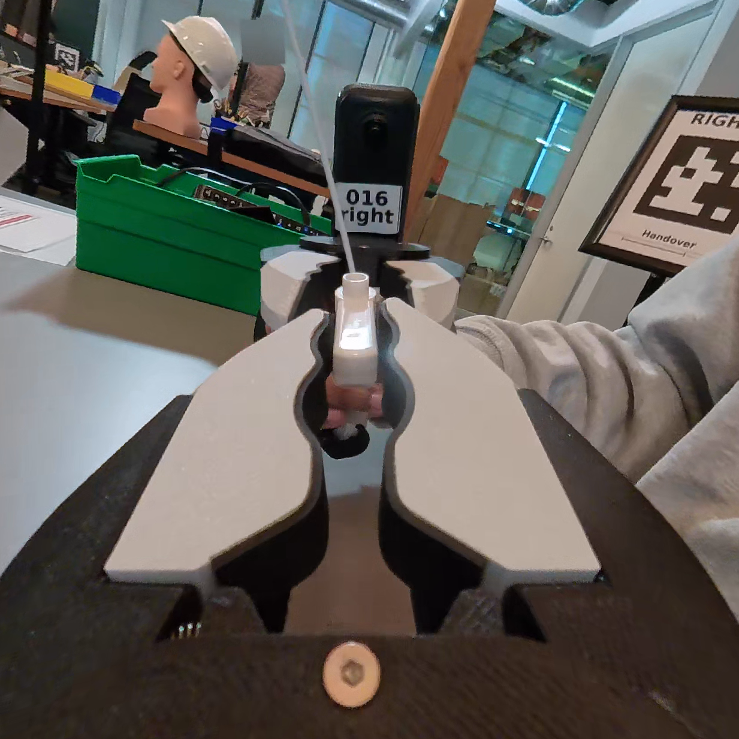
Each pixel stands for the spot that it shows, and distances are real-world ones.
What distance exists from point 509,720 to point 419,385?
0.06 m

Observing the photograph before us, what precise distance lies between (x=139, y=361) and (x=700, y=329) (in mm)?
404

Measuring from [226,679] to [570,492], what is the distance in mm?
53

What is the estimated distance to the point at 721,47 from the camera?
97.50 inches

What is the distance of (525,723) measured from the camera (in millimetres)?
49

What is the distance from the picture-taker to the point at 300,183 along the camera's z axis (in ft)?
5.36

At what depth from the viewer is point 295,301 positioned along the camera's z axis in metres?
0.16

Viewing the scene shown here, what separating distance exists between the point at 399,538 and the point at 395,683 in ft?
0.07

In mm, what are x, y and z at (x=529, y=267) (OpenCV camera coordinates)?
(1341, -884, 4044)

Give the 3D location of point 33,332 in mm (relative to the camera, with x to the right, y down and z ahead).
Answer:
(-239, -28, 337)

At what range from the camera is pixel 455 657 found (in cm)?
5.3

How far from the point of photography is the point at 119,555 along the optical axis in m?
0.07

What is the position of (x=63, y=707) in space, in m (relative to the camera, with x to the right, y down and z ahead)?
(-0.030, 0.033, 0.049)

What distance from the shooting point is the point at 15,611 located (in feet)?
0.20

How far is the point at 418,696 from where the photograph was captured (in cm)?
5.0

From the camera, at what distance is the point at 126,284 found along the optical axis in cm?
47.5
